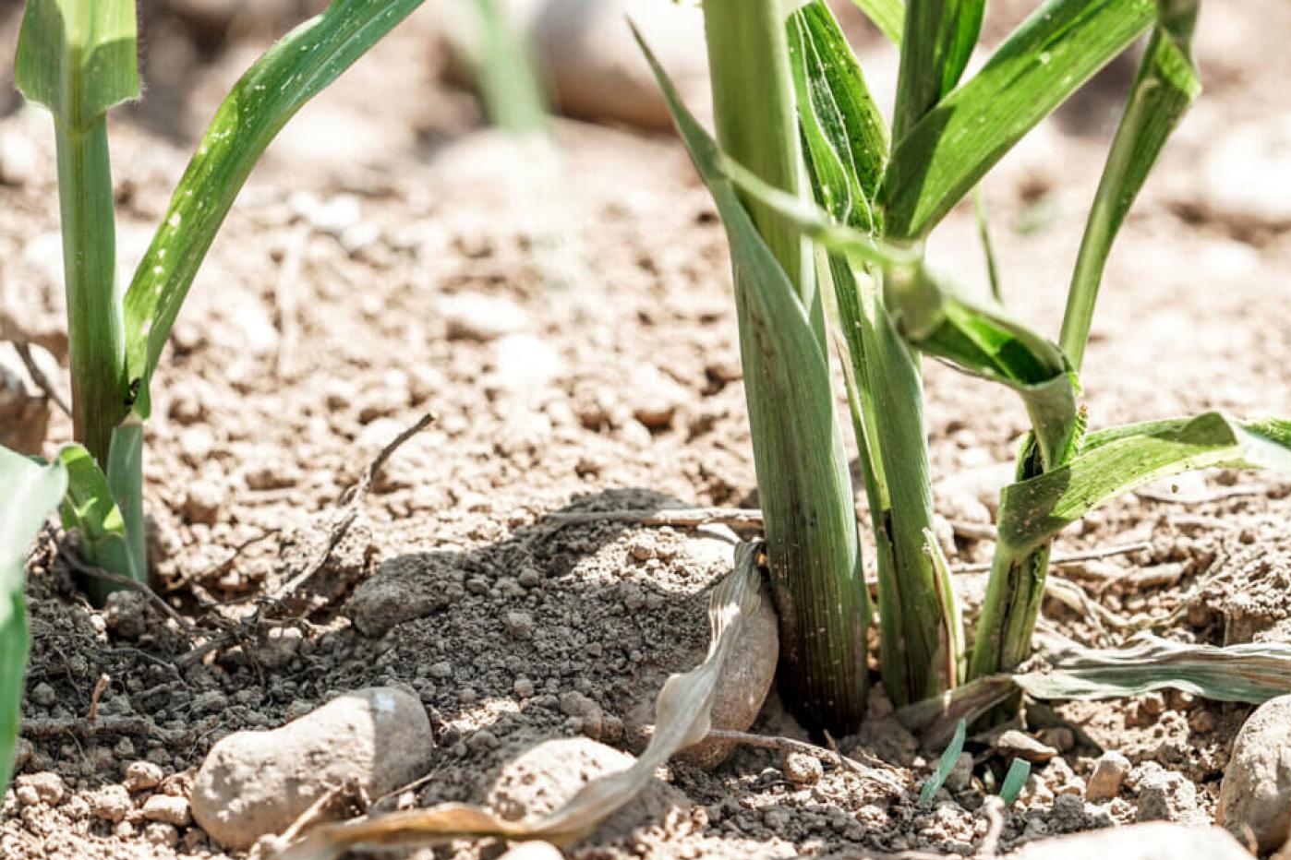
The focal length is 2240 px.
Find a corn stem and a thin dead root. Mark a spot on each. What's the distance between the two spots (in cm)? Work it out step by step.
Corn stem: at (101, 339), depth ≈ 54.5 cm
Thin dead root: at (313, 565), depth ≈ 57.0 cm
Offset across the image ≈ 7.2 cm
Depth offset = 57.0 − 54.5 = 2.5 cm
Total distance = √(offset across the image² + depth offset²) = √(7.2² + 2.5²) = 7.6 cm
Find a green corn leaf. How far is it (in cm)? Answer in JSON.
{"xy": [791, 459], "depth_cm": 51.6}
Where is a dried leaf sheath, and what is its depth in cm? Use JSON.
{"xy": [553, 827], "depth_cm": 47.7}
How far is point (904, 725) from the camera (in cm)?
55.6
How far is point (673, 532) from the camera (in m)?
0.578
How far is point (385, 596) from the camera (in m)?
0.561
